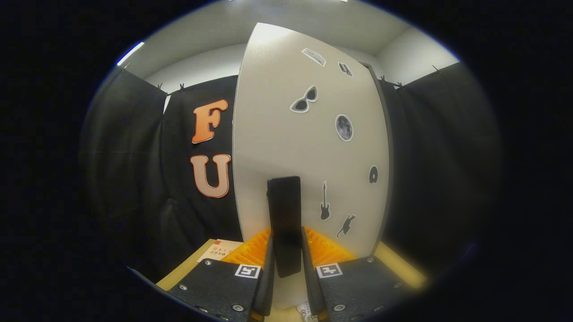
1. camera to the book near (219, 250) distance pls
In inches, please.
roughly 20.9 in
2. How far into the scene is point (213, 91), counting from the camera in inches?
roughly 32.1 in
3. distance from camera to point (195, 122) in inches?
roughly 32.0 in
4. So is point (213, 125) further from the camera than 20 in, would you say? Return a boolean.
true
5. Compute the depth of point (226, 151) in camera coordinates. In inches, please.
roughly 31.7 in
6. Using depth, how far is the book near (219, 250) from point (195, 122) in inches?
roughly 35.8 in
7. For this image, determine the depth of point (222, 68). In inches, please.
roughly 33.7 in
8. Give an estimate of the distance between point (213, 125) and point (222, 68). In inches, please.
roughly 25.8 in
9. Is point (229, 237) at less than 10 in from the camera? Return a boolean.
false
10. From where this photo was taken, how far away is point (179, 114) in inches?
roughly 31.7 in
